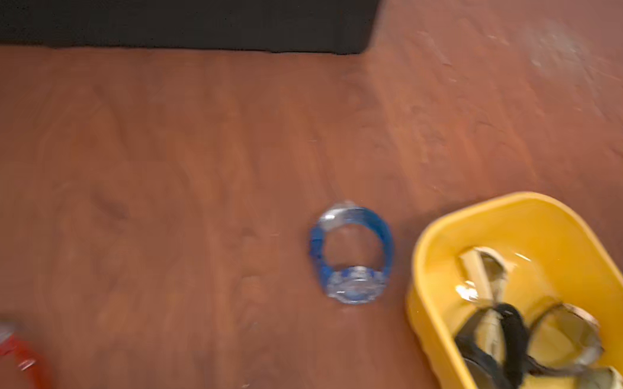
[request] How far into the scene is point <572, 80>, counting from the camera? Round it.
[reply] 48 centimeters
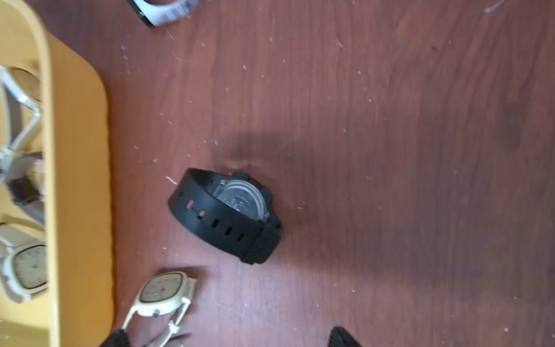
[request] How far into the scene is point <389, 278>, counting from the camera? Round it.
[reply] 17 centimeters
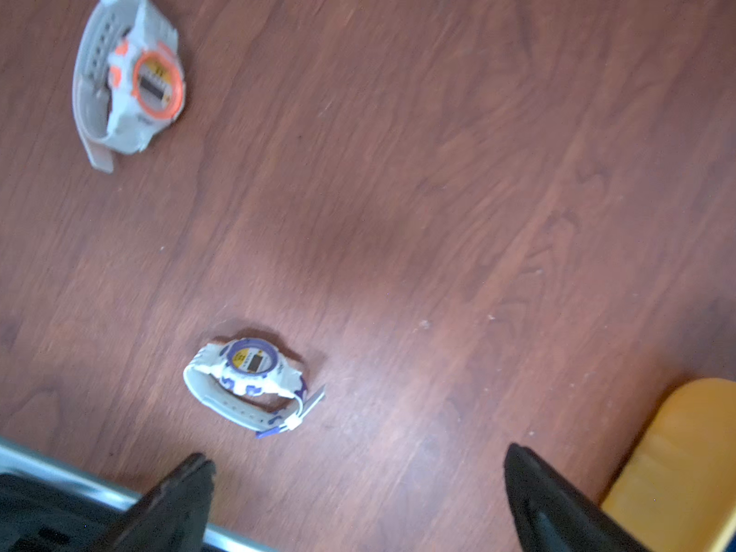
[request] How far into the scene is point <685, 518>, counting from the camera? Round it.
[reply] 18 centimeters
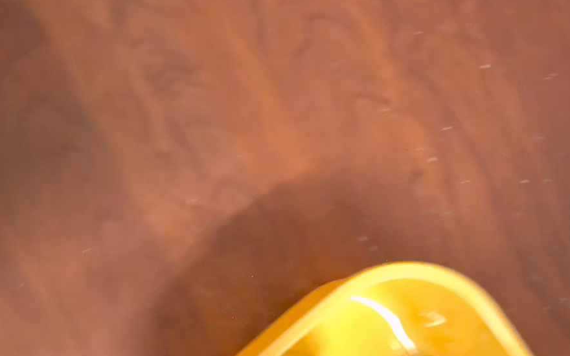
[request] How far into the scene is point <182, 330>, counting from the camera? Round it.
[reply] 22 centimeters
